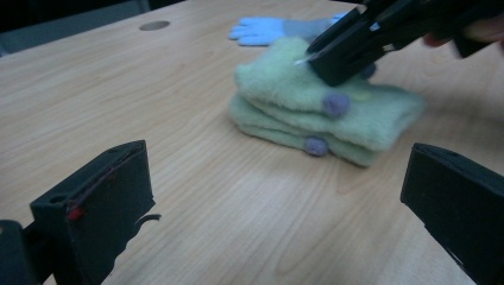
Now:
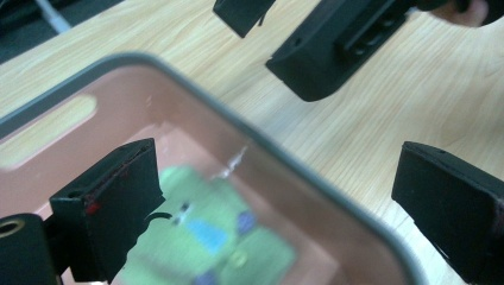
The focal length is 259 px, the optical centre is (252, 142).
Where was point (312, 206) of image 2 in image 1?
out of view
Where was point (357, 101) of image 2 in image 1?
[219, 135]
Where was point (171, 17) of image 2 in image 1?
[48, 64]
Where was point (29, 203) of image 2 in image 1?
out of view
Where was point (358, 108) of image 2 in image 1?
[217, 144]
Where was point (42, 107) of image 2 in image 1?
out of view
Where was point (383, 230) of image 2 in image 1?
out of view
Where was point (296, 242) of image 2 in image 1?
out of view
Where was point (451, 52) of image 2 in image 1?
hidden
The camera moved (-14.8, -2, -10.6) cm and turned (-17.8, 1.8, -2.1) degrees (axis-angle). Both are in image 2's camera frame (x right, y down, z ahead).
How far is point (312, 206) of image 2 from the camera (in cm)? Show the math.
Same point in image 1: out of view, so can't triangulate
Depth by eye ≈ 16.9 cm
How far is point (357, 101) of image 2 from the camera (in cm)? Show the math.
Same point in image 1: (219, 135)
Lens distortion: small
Corrected for the turn = (219, 135) rotated by (17.8, -1.8, 2.1) degrees = (210, 49)
Shift in x = 210 - 357 = -147 px
Pixels from centre = 210 - 252 = -42 px
Depth = (focal length × move right - pixels from centre × move ahead) / shift = (259 × (-14.8) - (-42) × (-10.6)) / (-147) = (-3833.2 - 445.2) / (-147) = -4278.4 / (-147) = 29.1 cm
